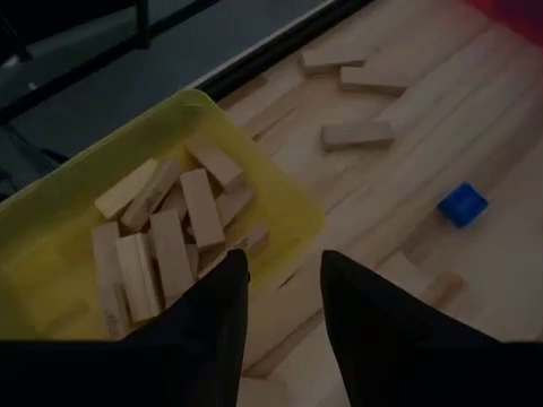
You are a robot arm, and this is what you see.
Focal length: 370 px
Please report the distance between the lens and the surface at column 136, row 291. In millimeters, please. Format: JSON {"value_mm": 302}
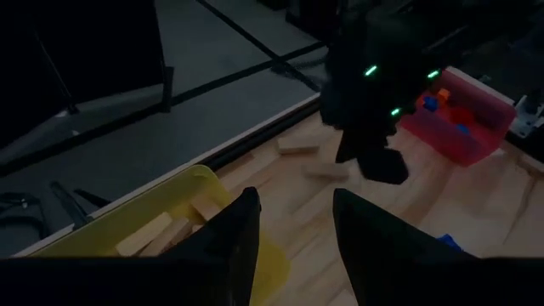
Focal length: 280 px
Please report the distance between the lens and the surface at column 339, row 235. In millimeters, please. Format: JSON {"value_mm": 98}
